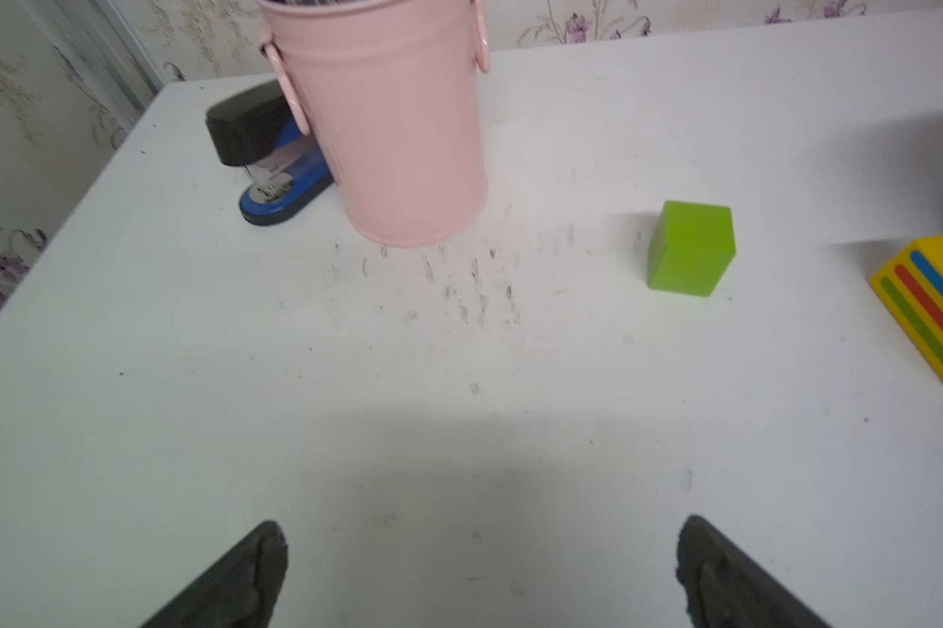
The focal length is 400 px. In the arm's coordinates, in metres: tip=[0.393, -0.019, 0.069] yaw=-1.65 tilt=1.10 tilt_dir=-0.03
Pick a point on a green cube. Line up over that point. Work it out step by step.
Green cube: pixel (691, 248)
Spot straight below the gripper: (501, 566)
Error right in the picture ≈ 0.091 m
Error up in the picture ≈ 0.111 m
Picture right, in the arm's axes = (cos(yaw), sin(yaw)) = (cos(-1.65), sin(-1.65)) = (-0.079, -0.997)
Picture up, in the arm's axes = (-sin(yaw), cos(yaw)) = (0.997, -0.079)
Move = error right × picture right + error up × picture up = 0.091 × (-0.079, -0.997) + 0.111 × (0.997, -0.079) = (0.103, -0.099) m
Goal = tip + move = (0.393, -0.019) + (0.103, -0.099) = (0.496, -0.118) m
Length of the move = √(0.103² + (-0.099)²) = 0.143 m
Lined up already (within 0.02 m)? 0.143 ≥ 0.02, so no
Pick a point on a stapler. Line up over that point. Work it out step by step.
Stapler: pixel (268, 150)
Spot straight below the gripper: (501, 566)
Error right in the picture ≈ -0.127 m
Error up in the picture ≈ 0.193 m
Picture right, in the arm's axes = (cos(yaw), sin(yaw)) = (cos(-1.65), sin(-1.65)) = (-0.079, -0.997)
Picture up, in the arm's axes = (-sin(yaw), cos(yaw)) = (0.997, -0.079)
Move = error right × picture right + error up × picture up = -0.127 × (-0.079, -0.997) + 0.193 × (0.997, -0.079) = (0.202, 0.111) m
Goal = tip + move = (0.393, -0.019) + (0.202, 0.111) = (0.595, 0.092) m
Length of the move = √(0.202² + 0.111²) = 0.230 m
Lined up already (within 0.02 m)? 0.230 ≥ 0.02, so no
